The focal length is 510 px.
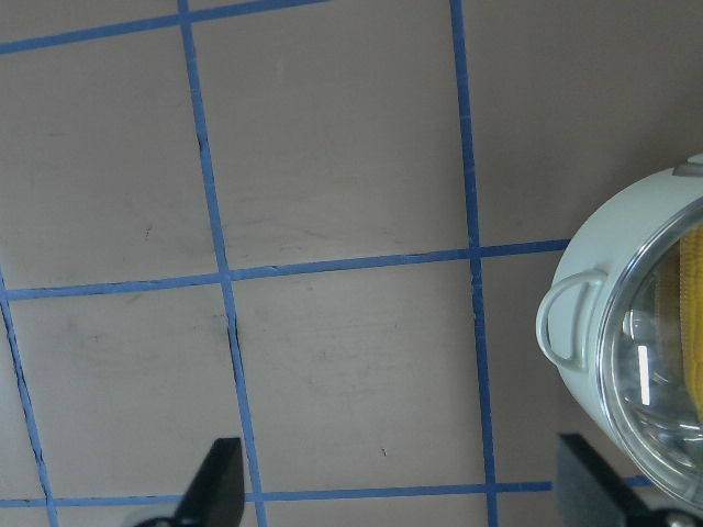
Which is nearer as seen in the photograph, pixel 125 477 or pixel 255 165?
pixel 255 165

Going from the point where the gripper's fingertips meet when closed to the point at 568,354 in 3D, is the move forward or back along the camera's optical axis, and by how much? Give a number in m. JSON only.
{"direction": "forward", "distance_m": 0.205}

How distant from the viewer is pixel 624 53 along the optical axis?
1.386 ft

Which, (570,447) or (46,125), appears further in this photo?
(46,125)

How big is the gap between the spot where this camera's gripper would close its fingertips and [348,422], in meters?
0.359

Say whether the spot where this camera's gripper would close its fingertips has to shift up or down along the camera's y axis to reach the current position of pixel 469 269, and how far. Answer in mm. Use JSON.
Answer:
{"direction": "up", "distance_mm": 52}

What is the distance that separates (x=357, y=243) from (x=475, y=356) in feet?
0.505

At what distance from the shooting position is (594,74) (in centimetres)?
42.7

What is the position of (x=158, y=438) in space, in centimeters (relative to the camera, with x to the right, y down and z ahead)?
(-20.6, 18.4, 53.0)

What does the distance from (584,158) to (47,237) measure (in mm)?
513

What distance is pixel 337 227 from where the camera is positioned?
47.2 cm

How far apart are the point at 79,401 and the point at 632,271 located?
0.529 m

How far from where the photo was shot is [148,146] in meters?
0.477

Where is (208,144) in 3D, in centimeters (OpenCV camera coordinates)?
(-13.7, -11.0, 47.1)

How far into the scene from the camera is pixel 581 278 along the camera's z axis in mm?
342

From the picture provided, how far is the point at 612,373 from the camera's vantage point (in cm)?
33.8

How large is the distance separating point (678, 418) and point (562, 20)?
33.9cm

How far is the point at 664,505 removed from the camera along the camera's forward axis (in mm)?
483

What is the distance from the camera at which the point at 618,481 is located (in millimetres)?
117

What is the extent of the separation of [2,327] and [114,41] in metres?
0.314

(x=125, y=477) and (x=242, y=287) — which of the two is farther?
(x=125, y=477)

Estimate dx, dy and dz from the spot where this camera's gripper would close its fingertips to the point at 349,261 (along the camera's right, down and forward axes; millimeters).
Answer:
(-18, -59, 316)

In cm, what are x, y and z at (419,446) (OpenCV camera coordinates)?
(6.2, 18.1, 50.1)

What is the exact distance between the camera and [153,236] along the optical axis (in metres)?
0.492

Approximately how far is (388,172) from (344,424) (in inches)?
9.83

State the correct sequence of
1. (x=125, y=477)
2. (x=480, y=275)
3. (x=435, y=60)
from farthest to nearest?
(x=125, y=477), (x=480, y=275), (x=435, y=60)

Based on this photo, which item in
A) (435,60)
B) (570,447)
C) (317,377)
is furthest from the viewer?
(317,377)
